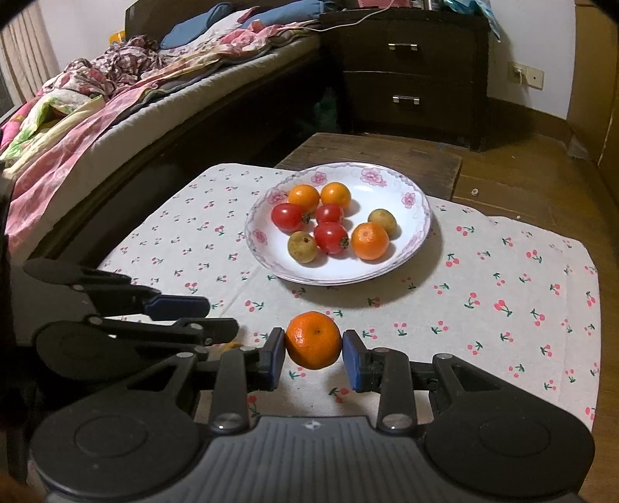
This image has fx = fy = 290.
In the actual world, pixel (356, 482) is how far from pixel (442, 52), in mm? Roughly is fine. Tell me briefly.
The estimated distance from pixel (442, 52) to pixel (356, 482) is 1016 mm.
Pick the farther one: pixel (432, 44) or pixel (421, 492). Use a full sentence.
Between pixel (432, 44) and pixel (421, 492), the more distant from the lens is pixel (432, 44).
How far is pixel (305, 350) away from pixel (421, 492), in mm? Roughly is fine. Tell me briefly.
The Euclidean distance from pixel (305, 350) to pixel (421, 492) measures 105 mm.
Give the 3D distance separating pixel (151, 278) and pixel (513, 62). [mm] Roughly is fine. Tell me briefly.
distance from pixel (151, 278) to pixel (513, 62) is roughly 1441 mm
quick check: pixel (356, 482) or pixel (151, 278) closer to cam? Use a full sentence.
In this photo, of pixel (356, 482) and pixel (151, 278), the one closer to the camera is pixel (356, 482).
